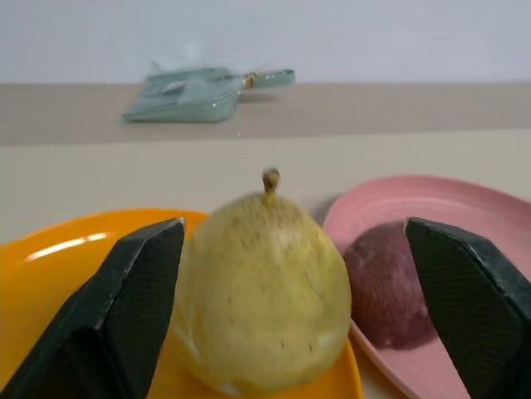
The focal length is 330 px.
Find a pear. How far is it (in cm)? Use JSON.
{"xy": [260, 319], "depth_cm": 9.6}
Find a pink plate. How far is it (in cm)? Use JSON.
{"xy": [367, 207], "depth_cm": 23.0}
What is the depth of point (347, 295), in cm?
11.3
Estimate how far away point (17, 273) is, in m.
0.165
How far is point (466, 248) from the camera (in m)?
0.071
